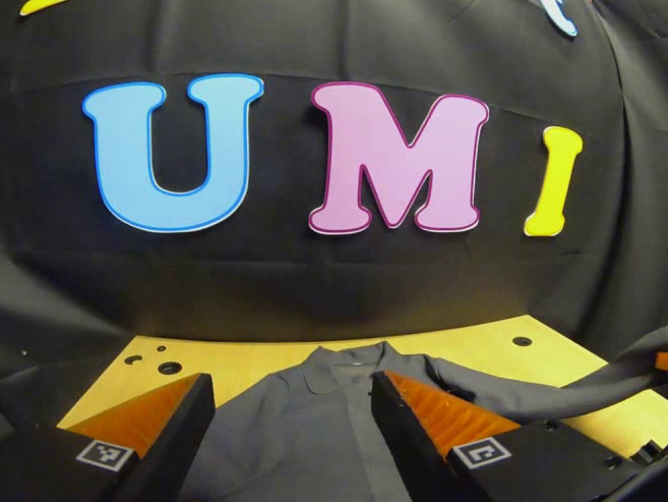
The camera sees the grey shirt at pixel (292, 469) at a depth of 14 inches.
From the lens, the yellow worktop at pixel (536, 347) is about 28 inches away.
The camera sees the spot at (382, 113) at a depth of 21 inches.
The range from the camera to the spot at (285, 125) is 21 inches.
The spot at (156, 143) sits 19 inches from the camera.
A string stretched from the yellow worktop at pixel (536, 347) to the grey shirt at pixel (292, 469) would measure 27 inches.
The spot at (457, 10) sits 19 inches from the camera.
